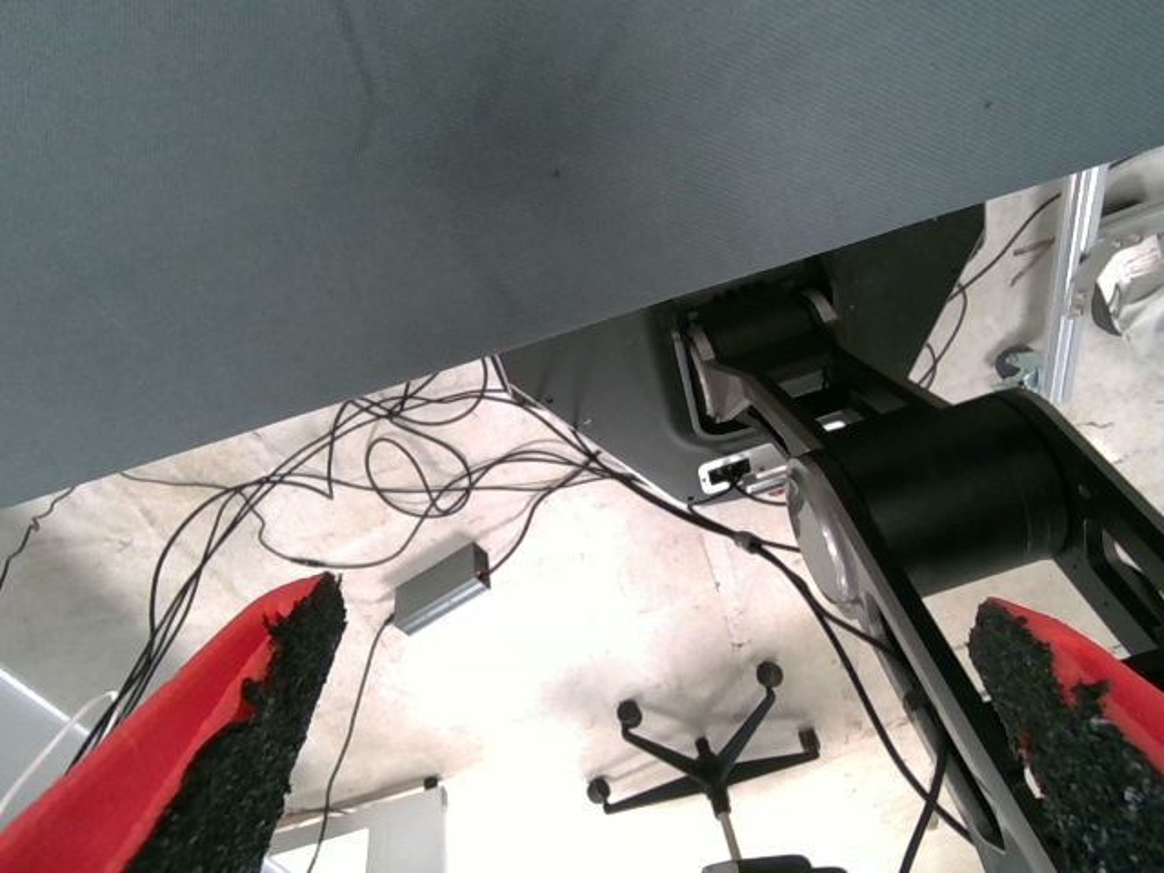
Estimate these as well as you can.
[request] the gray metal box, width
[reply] 9.5 cm.
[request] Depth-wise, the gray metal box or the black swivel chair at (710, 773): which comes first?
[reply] The gray metal box.
